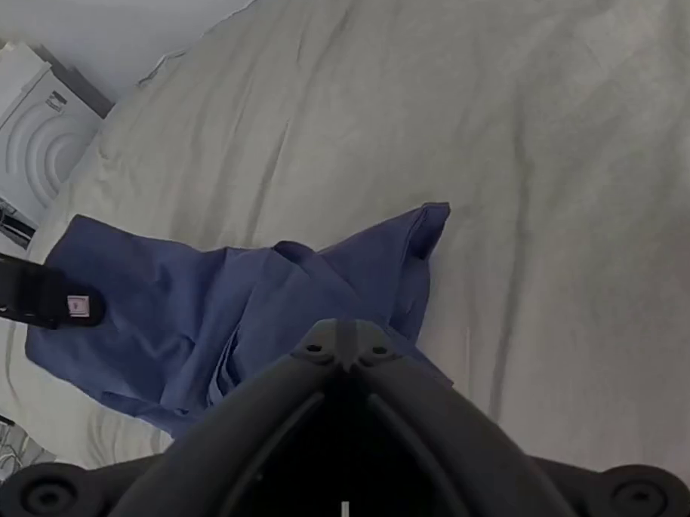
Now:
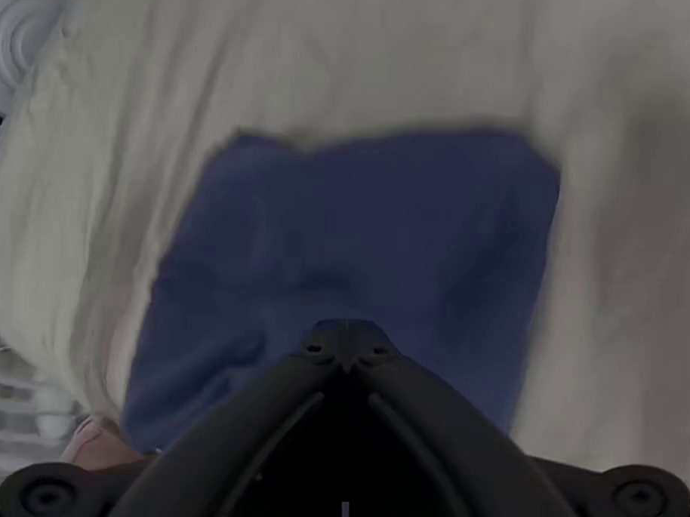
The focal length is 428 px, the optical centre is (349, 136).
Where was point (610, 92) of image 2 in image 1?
[584, 165]
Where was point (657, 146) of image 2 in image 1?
[623, 197]
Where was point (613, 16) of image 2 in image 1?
[583, 109]
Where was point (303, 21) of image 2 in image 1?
[339, 140]
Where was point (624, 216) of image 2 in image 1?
[604, 252]
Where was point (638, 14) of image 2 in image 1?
[601, 104]
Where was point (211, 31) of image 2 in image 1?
[257, 151]
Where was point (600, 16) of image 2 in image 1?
[573, 110]
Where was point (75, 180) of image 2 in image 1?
hidden
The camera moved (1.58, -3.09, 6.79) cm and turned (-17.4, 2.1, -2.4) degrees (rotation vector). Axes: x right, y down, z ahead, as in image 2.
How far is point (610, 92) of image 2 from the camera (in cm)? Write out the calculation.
Match in image 1: (584, 165)
Lens distortion: too large to triangulate
Depth by eye ≈ 19.2 cm
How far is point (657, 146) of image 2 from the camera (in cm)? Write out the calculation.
Match in image 1: (623, 197)
Lens distortion: too large to triangulate
Depth by eye ≈ 16.8 cm
